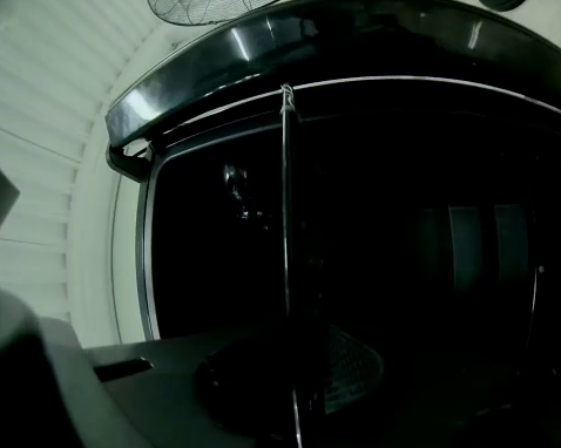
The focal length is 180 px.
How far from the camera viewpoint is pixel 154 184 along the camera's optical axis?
156mm

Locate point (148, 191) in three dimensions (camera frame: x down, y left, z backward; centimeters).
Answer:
(-3.2, 13.2, -15.8)

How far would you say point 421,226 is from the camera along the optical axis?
318 millimetres

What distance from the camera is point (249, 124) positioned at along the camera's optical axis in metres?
0.124

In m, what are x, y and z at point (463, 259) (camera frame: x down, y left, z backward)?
(0.081, -0.404, -0.269)

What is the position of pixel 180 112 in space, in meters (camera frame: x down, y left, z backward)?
(-0.085, 0.079, -0.117)

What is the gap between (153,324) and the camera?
0.459 ft

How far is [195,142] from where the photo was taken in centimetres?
14.3

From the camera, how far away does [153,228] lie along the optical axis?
0.494ft

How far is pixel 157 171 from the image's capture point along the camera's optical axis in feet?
0.514

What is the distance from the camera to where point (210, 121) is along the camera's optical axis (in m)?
0.130

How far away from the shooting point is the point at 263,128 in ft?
0.395
